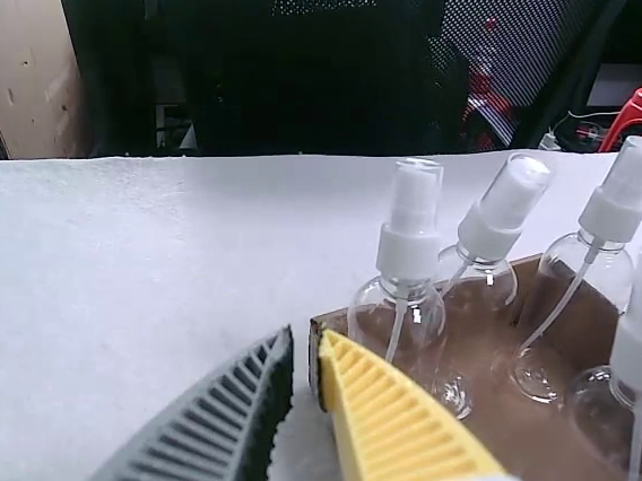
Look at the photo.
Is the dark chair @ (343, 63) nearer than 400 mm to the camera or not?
no
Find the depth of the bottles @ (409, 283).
around 200 mm
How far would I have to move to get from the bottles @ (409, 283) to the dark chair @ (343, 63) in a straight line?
around 405 mm
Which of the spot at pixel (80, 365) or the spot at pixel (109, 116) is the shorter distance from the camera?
the spot at pixel (80, 365)
